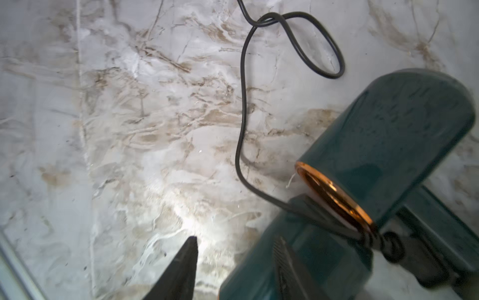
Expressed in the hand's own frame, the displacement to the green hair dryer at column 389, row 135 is 10.5 cm to the right, 4.4 cm up and 4.6 cm forward.
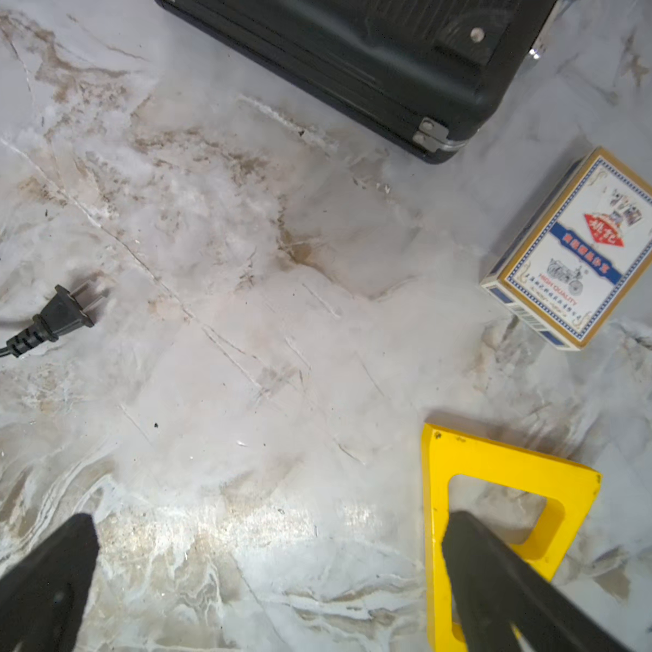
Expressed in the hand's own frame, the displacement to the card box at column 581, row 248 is 16.8 cm to the right, 3.3 cm up and 13.4 cm forward.
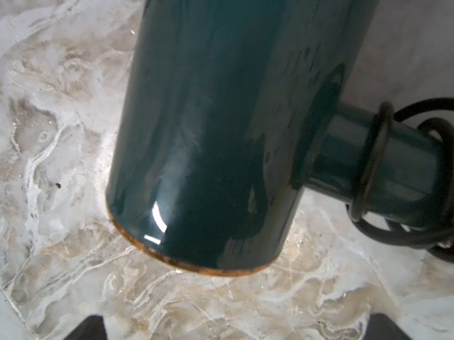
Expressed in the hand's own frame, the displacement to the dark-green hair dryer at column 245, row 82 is 0.2 cm to the right, 7.0 cm up and 1.7 cm forward.
